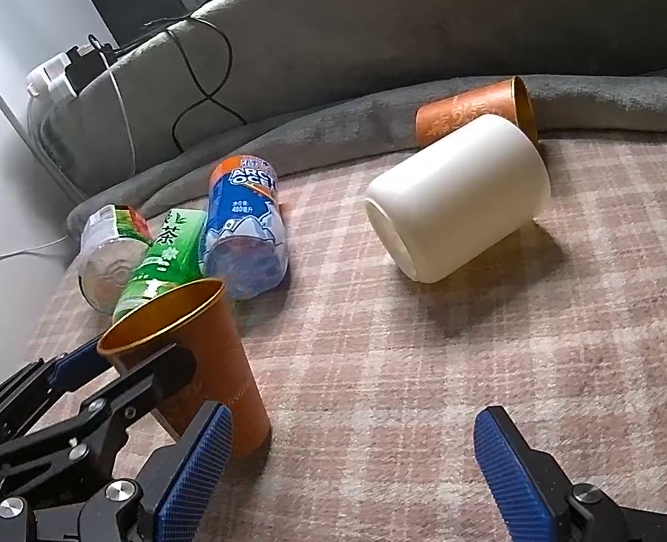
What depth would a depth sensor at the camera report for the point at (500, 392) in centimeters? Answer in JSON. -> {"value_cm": 17.9}
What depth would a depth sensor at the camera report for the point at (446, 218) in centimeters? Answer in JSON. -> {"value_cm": 20.3}
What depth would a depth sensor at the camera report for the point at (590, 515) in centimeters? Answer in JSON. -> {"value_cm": 5.8}
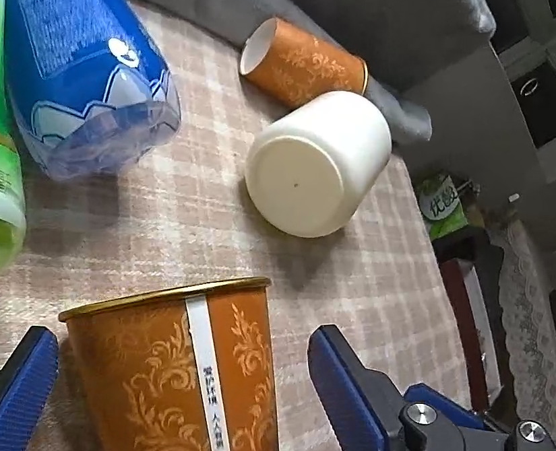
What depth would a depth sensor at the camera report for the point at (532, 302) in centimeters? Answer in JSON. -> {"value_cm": 99.8}
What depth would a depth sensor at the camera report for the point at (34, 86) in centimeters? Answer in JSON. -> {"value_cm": 11.7}
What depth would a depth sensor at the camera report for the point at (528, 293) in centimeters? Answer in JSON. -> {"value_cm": 101.2}
